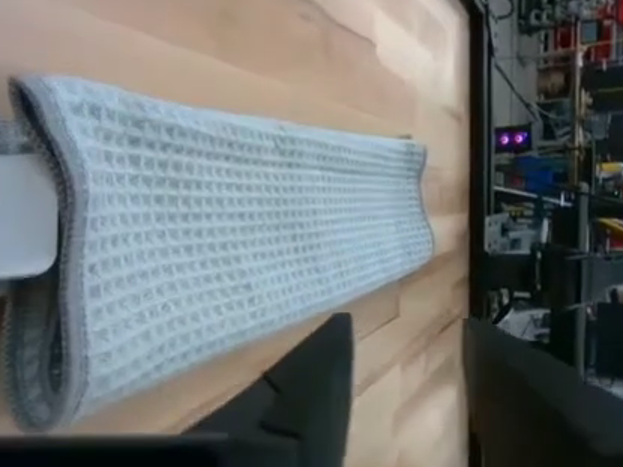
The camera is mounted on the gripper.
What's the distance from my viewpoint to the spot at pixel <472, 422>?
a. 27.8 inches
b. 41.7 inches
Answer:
a
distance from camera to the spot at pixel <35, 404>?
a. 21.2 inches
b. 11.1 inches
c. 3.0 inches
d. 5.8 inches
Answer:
d
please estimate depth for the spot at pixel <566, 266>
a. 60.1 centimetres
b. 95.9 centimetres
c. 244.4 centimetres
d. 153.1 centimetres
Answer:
a
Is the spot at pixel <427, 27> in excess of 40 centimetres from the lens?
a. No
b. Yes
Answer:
b
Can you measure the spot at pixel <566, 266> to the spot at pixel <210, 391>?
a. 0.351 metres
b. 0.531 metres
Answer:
b
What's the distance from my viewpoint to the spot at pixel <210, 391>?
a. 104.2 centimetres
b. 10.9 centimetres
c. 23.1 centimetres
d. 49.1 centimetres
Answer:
c
